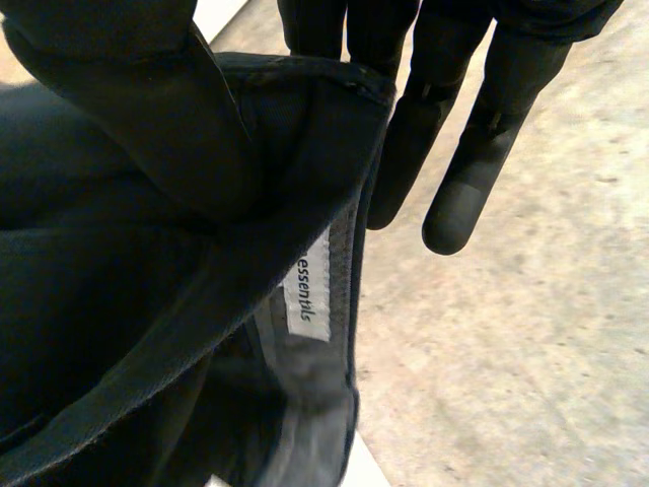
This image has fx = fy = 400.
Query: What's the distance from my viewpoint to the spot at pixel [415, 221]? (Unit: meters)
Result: Around 0.727 meters.
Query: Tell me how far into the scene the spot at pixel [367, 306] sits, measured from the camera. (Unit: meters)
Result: It's roughly 0.738 meters from the lens.
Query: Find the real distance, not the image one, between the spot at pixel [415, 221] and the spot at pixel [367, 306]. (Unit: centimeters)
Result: Approximately 17.9 centimeters.
